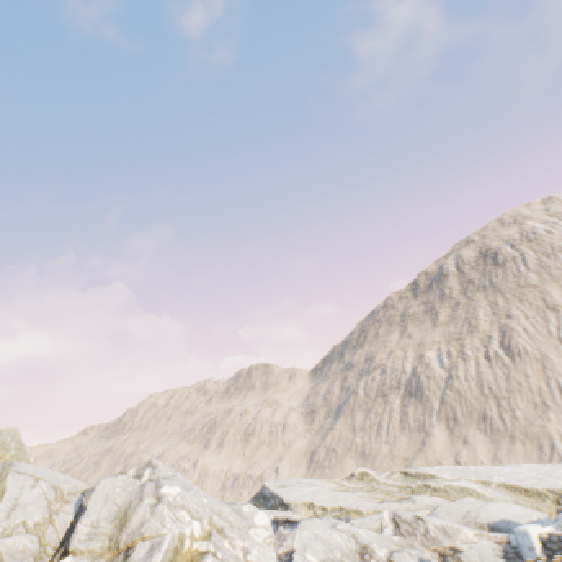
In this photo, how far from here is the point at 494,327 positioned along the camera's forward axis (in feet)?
275

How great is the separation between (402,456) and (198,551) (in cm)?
5847

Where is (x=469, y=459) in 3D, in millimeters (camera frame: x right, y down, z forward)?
(19909, 19663, 64821)

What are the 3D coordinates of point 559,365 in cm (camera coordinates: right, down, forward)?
(3210, 973, 7099)

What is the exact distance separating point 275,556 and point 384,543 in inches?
197

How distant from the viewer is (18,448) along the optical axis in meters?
24.6

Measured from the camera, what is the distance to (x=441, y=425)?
7260 centimetres

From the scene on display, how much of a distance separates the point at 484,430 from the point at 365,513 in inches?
1742

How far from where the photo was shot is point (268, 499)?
3121cm

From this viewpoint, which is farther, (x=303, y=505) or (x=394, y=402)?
(x=394, y=402)

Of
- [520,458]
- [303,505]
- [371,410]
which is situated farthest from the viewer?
[371,410]

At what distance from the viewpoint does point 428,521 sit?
22.3 m

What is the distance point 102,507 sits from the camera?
58.8 ft

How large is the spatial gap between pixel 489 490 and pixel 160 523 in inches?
789

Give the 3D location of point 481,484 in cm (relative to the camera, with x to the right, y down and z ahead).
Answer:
(1013, 1072, 3126)

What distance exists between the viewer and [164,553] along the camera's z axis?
15718 mm

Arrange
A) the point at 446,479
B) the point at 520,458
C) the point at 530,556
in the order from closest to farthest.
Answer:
the point at 530,556 → the point at 446,479 → the point at 520,458

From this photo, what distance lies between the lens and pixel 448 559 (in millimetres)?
21431

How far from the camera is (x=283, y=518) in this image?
809 inches

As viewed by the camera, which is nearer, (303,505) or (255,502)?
(303,505)

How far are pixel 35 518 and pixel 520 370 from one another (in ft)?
220

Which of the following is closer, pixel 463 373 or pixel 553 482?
pixel 553 482

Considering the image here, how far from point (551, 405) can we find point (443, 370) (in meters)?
17.3
